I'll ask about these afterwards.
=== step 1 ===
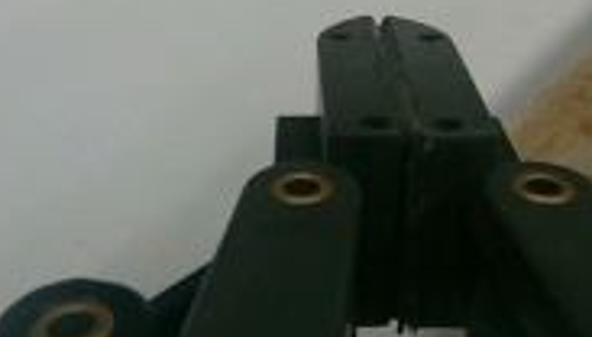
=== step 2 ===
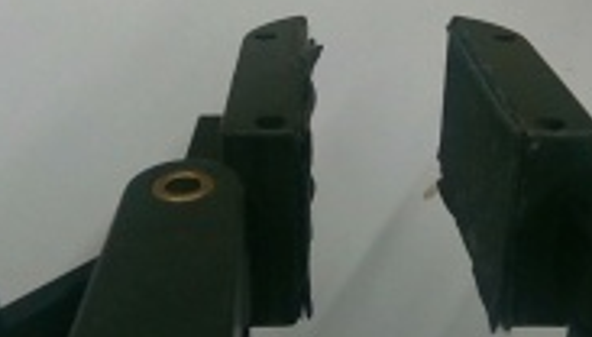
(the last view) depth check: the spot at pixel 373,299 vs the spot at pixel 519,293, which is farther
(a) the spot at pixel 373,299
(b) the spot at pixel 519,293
(a)
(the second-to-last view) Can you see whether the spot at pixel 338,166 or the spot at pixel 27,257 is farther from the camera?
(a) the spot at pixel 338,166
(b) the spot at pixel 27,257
(b)
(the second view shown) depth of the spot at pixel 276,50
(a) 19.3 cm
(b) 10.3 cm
(b)
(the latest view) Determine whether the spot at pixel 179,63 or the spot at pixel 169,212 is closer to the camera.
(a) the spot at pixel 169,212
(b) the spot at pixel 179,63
(a)
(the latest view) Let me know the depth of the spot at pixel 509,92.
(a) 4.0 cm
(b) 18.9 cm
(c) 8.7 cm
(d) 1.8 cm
(c)
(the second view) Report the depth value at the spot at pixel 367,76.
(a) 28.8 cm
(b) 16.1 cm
(b)
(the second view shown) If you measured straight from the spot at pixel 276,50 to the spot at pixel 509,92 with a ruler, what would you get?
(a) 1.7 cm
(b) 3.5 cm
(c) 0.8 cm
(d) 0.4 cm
(b)
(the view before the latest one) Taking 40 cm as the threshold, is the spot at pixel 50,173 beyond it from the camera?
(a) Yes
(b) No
(b)
